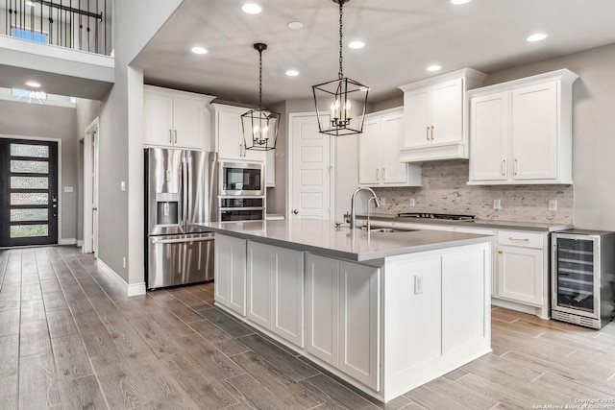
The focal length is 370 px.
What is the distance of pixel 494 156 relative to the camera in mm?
4145

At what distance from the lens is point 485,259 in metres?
2.71

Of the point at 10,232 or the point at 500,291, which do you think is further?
the point at 10,232

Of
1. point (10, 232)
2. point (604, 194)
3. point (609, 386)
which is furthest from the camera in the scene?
point (10, 232)

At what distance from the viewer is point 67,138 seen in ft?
27.2

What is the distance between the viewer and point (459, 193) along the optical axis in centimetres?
482

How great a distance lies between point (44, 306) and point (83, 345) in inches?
55.0

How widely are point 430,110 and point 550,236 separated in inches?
78.8

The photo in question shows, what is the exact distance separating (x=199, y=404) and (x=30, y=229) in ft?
26.2

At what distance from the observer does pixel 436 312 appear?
93.4 inches

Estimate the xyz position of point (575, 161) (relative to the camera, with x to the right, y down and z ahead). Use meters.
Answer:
(2.76, -0.45, 3.81)

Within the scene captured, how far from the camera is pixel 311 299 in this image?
256 cm

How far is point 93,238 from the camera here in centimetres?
729

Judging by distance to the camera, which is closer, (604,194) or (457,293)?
(457,293)

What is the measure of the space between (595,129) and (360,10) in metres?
2.68

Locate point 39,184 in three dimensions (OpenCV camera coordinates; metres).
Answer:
(-5.81, -0.44, 8.04)

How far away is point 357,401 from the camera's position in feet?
6.87

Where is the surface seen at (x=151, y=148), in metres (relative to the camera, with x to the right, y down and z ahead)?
(-1.90, -0.69, 4.50)

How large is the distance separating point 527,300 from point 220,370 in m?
3.01

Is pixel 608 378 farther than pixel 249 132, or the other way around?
pixel 249 132

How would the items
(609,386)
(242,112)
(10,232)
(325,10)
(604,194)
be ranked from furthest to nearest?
(10,232) → (242,112) → (604,194) → (325,10) → (609,386)

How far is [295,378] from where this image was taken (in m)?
2.36

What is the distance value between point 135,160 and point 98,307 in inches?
66.4
